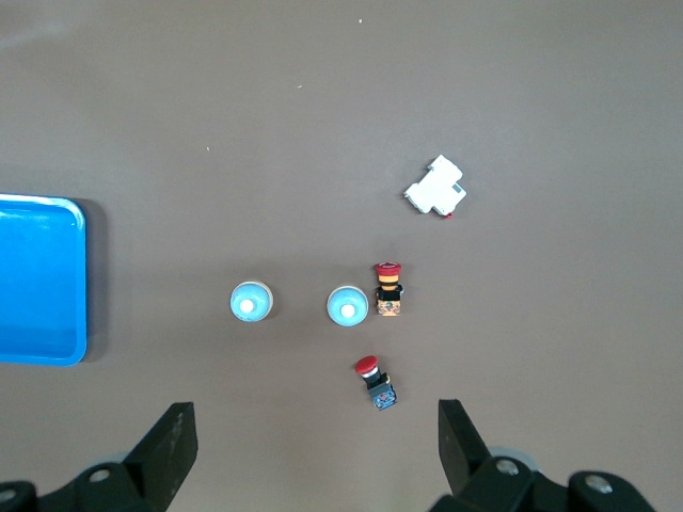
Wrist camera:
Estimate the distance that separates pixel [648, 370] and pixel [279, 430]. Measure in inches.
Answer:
23.6 in
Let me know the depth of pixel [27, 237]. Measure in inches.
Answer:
25.4 in
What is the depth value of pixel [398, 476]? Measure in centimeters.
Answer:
68.2 cm
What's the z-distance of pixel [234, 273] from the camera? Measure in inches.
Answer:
25.6 in
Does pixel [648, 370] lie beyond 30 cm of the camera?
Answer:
Yes
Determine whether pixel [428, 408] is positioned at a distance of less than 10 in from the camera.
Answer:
No
